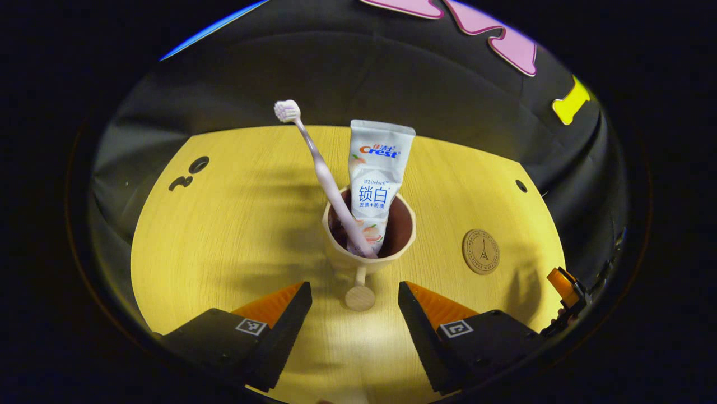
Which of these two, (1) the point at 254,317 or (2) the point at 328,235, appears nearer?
(1) the point at 254,317

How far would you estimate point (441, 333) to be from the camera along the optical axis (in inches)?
2.35

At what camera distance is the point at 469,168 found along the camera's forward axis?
36.7 centimetres

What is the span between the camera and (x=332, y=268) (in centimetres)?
20.3

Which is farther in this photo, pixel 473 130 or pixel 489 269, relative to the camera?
pixel 473 130

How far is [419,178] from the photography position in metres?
0.315

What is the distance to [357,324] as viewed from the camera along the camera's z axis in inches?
6.55

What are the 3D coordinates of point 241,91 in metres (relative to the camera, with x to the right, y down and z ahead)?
(-0.204, -0.231, 0.204)

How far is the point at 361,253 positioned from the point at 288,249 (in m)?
0.106

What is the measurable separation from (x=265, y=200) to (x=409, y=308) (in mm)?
239

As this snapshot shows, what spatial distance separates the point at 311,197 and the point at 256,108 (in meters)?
0.241

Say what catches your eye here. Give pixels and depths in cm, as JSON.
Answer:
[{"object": "pale toothbrush", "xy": [321, 167], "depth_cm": 12.7}, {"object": "yellow wooden desktop", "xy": [235, 224], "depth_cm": 21.2}, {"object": "beige cup", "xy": [342, 255], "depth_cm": 12.5}, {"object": "white toothpaste tube", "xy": [374, 179], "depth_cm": 13.8}, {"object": "round brown coaster", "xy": [481, 252], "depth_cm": 23.9}]

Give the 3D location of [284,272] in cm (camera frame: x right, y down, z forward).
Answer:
(-8.7, 9.1, 19.0)

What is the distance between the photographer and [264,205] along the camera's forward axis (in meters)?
0.237

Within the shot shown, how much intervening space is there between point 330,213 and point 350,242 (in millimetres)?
35

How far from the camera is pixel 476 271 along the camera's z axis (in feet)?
0.716

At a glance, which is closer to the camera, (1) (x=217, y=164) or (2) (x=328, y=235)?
(2) (x=328, y=235)

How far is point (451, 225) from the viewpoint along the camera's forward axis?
263 millimetres
